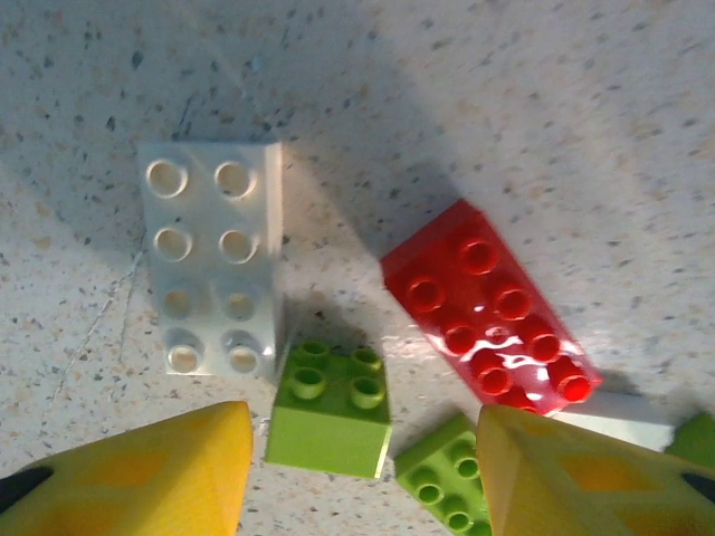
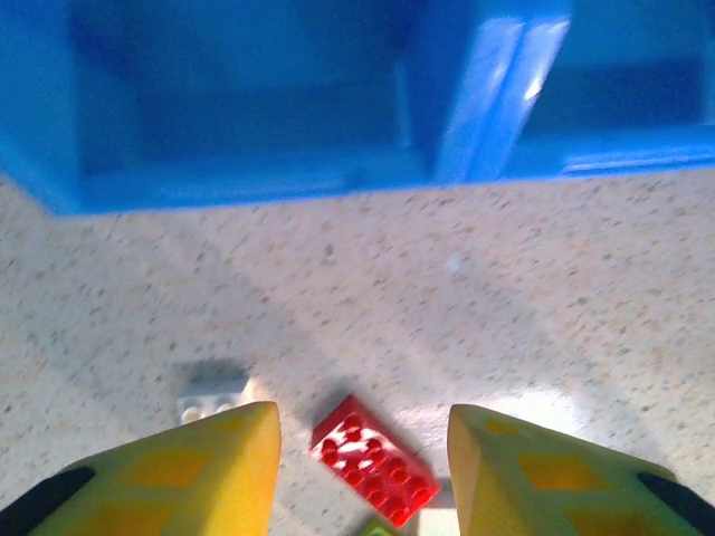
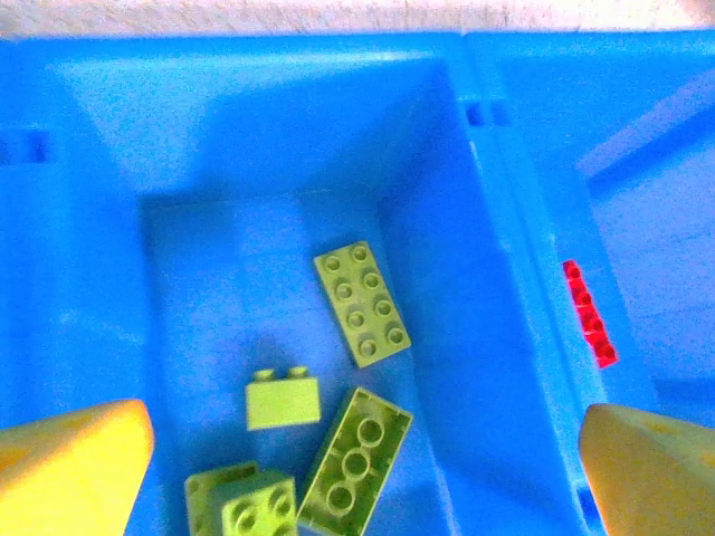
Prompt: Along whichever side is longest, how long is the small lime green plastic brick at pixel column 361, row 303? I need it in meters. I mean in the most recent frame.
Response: Around 0.063 m long.

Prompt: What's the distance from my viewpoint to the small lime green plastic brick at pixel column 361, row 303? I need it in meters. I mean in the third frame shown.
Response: That's 0.231 m.

